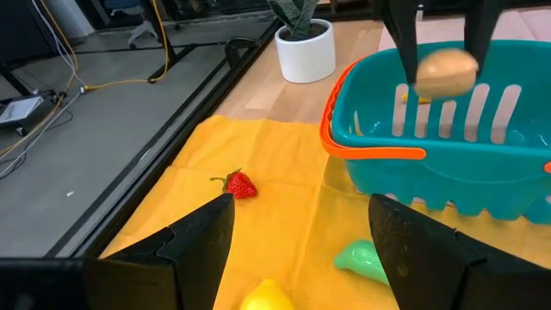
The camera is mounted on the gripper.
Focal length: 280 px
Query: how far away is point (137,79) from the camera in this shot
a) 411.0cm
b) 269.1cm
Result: b
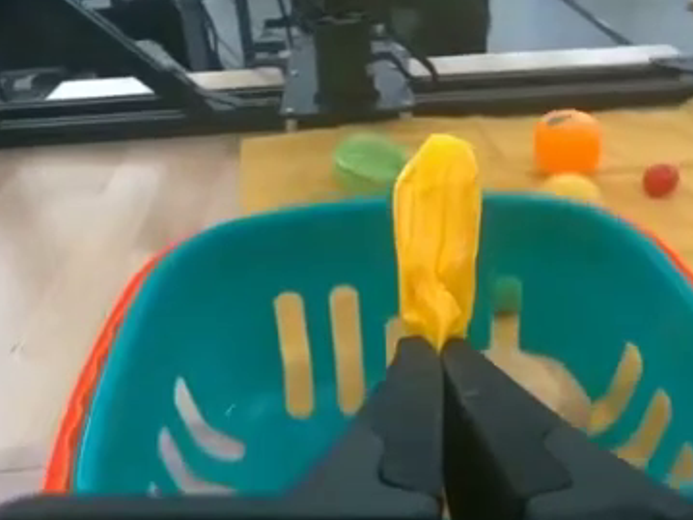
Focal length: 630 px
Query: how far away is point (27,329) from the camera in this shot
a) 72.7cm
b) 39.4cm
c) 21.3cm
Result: b
